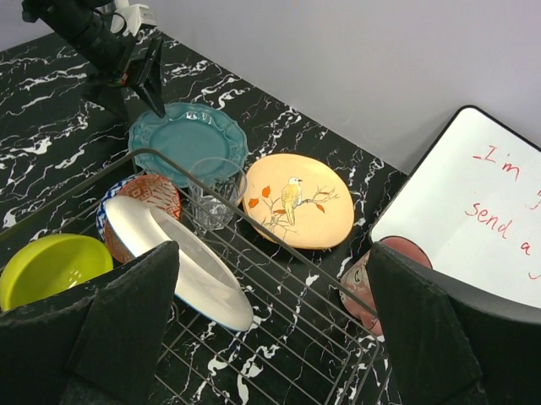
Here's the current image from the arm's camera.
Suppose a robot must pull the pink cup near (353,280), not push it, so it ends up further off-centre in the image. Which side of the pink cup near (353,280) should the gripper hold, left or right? Right
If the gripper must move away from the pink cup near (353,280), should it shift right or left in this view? Left
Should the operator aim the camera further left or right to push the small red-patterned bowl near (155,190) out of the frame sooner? Right
